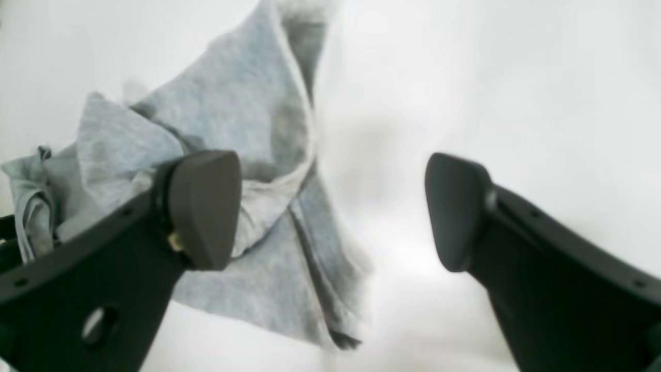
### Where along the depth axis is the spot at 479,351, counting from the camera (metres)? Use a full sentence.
In this image, the depth of the spot at 479,351 is roughly 0.13 m.

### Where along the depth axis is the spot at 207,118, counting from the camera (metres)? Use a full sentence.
In this image, the depth of the spot at 207,118 is roughly 0.20 m.

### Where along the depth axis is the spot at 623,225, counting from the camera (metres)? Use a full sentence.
In this image, the depth of the spot at 623,225 is roughly 0.10 m.

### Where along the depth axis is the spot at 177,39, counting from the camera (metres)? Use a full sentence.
In this image, the depth of the spot at 177,39 is roughly 0.21 m.

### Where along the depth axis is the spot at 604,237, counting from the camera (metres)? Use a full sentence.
In this image, the depth of the spot at 604,237 is roughly 0.11 m.

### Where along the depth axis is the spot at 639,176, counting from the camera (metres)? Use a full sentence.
In this image, the depth of the spot at 639,176 is roughly 0.10 m.

